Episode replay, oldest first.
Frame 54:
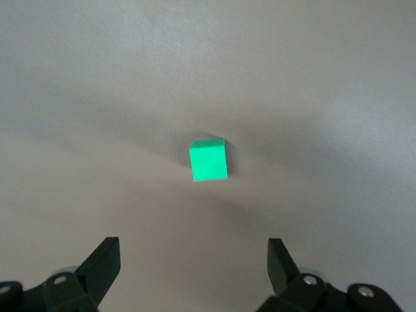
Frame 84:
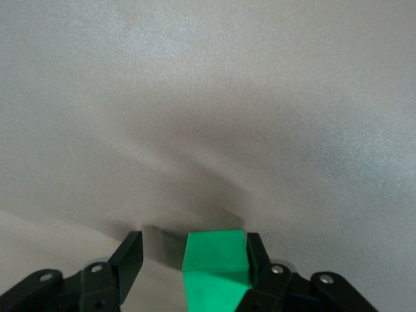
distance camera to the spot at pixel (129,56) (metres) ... 0.13
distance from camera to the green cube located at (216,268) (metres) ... 0.12
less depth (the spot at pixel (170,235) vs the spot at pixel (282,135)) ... spot at pixel (282,135)
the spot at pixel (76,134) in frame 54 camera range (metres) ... 0.29
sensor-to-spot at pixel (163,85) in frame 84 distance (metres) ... 0.14
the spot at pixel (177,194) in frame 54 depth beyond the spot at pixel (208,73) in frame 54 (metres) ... 0.04
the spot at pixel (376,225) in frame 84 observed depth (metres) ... 0.15
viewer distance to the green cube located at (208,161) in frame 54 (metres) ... 0.24
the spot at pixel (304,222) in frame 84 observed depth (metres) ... 0.15
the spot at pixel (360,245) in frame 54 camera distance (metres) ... 0.30
